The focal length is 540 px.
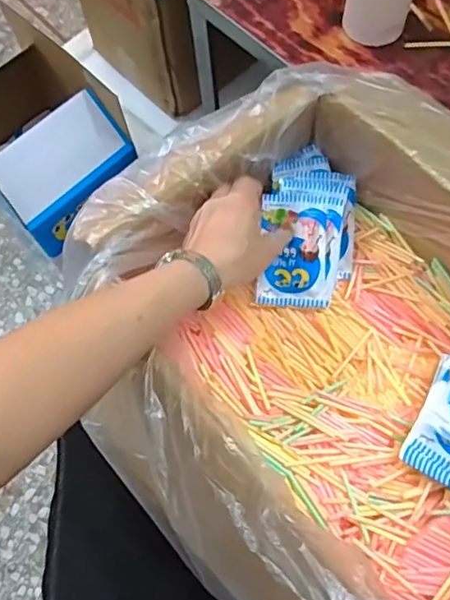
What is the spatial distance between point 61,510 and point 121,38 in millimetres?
786

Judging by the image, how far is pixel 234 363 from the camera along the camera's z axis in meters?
0.50

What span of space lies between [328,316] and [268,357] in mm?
75

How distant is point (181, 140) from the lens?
510 mm

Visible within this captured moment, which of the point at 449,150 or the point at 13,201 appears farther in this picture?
the point at 13,201

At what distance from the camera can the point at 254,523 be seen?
331 mm

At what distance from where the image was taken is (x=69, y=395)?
1.066 feet

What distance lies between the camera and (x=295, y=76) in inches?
18.90

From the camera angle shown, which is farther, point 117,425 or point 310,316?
point 310,316

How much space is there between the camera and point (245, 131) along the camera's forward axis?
1.557 feet

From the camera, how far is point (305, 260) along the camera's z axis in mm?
523

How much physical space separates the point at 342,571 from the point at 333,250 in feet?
0.98

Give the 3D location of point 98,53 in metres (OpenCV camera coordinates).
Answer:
(-0.258, -0.500, 1.101)

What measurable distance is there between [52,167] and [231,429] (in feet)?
1.97

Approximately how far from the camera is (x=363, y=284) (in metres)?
0.55

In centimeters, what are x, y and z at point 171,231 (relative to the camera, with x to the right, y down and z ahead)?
(-4.8, -6.1, 48.0)

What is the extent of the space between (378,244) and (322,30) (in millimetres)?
258

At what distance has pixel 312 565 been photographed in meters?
0.32

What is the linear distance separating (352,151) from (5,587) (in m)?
0.96

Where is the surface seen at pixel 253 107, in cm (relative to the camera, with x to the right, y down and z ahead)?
(2.5, -16.9, 47.3)

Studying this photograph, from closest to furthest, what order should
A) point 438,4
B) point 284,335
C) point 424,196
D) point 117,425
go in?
1. point 117,425
2. point 424,196
3. point 284,335
4. point 438,4

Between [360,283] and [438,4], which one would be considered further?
[438,4]

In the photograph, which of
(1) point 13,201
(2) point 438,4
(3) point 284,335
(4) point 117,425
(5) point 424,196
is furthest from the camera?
(1) point 13,201
